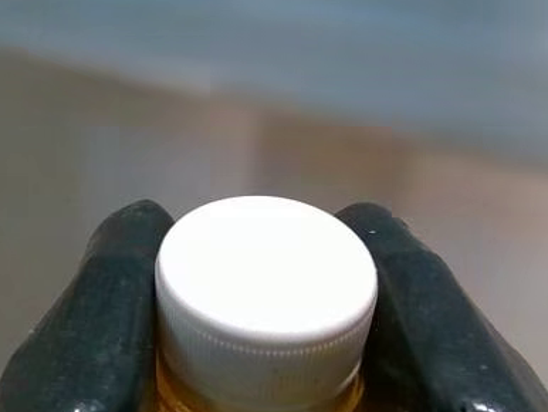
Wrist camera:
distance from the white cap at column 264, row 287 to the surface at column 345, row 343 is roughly 11 mm
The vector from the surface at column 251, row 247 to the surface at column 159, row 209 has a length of 21 mm.
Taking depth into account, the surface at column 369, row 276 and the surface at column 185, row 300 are 23 mm apart.
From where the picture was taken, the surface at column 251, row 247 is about 75 mm away.
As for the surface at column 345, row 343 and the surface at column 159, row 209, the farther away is the surface at column 159, row 209.
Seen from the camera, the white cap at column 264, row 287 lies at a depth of 69 mm.
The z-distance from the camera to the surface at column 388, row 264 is 76 mm.
